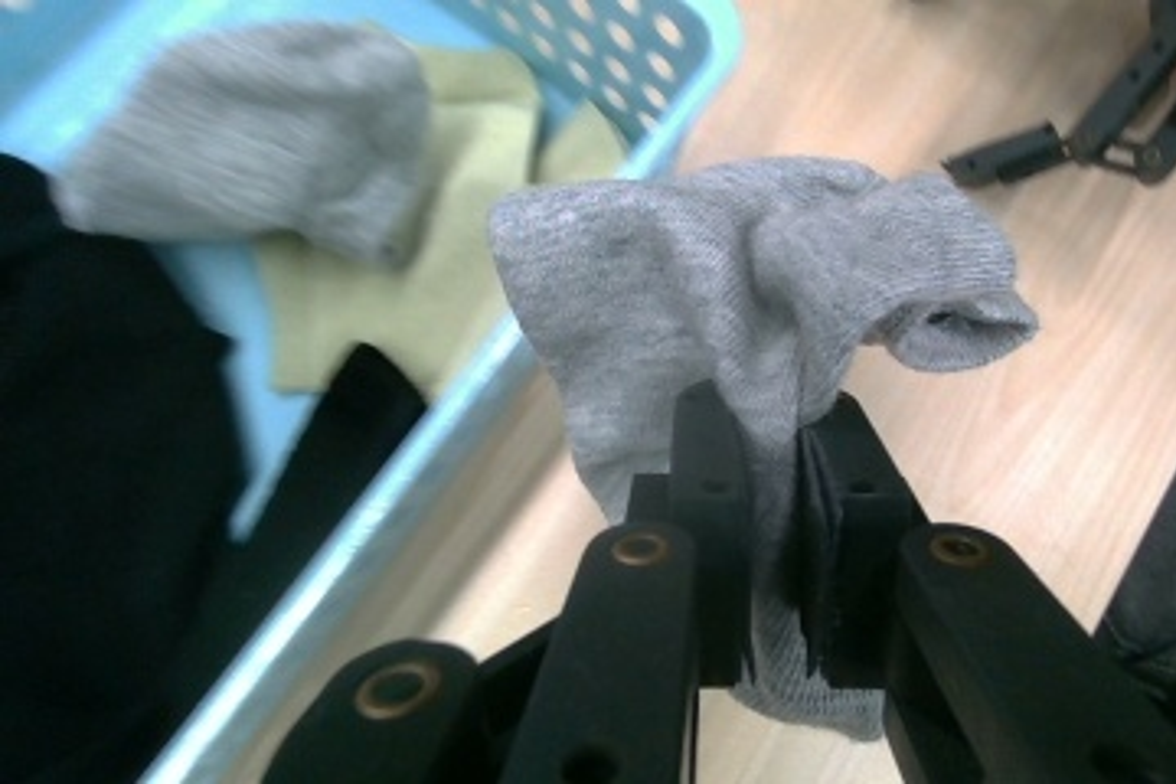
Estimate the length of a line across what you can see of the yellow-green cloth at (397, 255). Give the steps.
True size ≈ 13.2 cm
Edge pixels: (290, 390), (535, 84)
Size in the image = √((535 − 290)² + (390 − 84)²) = 392 px
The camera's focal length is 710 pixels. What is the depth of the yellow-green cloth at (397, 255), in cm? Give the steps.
Distance = focal length × true size / size in the image = 710 × 13.2 / 392 = 23.9 cm
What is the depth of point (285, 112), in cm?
18.4
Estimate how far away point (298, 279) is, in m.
0.230
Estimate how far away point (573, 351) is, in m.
0.109
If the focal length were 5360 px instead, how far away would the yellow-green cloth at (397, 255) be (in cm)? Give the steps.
Distance = focal length × true size / size in the image = 5360 × 13.2 / 392 = 180.5 cm
